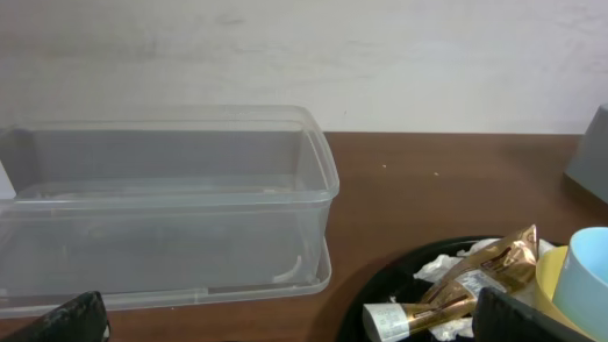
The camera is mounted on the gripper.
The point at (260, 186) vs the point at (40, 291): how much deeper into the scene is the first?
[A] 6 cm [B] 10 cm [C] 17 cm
C

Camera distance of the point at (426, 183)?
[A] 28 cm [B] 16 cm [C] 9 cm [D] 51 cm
D

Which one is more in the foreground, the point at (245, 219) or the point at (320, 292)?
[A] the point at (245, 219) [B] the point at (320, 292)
A

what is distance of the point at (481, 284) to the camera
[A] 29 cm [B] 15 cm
A

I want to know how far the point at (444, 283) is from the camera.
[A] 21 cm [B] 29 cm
B

